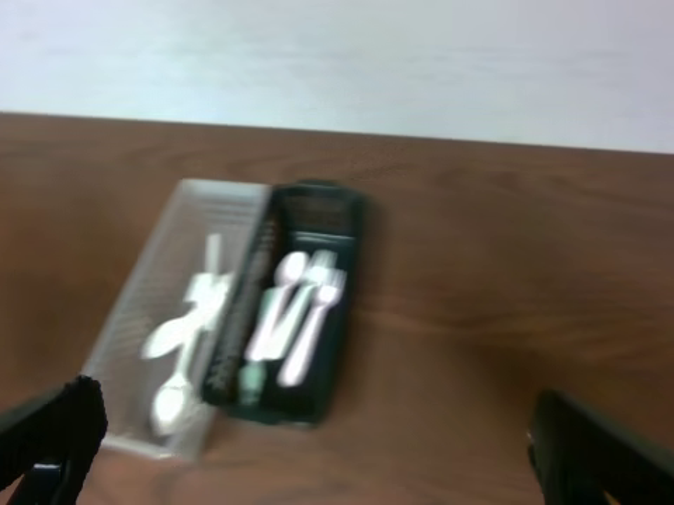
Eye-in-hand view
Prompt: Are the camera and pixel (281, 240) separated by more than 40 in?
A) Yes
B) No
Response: B)

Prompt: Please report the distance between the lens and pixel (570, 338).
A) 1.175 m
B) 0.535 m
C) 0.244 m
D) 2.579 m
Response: B)

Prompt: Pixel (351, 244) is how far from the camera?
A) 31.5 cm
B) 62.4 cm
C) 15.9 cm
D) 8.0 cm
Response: B)

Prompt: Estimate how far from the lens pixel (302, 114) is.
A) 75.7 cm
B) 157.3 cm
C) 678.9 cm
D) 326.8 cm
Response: A)

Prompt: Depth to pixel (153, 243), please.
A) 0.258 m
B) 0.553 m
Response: B)

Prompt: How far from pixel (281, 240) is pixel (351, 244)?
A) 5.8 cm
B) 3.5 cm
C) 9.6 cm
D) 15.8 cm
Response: C)

